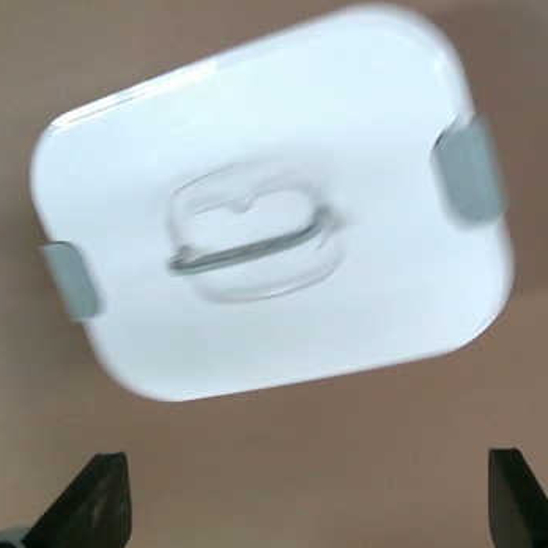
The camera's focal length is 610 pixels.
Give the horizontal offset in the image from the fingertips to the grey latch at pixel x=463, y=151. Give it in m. 0.085 right
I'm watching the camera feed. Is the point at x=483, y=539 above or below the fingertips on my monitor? below
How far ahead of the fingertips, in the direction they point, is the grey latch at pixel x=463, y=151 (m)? 0.234
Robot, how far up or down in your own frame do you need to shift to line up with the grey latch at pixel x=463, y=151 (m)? 0.089 up
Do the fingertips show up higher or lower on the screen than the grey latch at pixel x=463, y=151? lower
